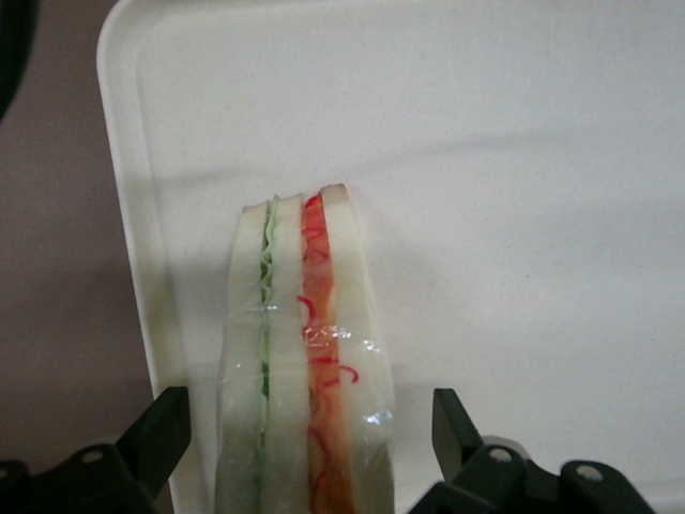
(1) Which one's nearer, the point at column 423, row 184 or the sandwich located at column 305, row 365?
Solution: sandwich located at column 305, row 365
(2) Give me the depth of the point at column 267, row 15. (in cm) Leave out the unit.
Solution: 17.7
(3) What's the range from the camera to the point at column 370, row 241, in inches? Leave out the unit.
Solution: 7.5
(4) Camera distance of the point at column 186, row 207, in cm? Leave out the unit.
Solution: 18.7
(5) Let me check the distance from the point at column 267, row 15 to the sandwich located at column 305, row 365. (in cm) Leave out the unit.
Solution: 14.7
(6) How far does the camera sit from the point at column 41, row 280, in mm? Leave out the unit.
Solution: 192
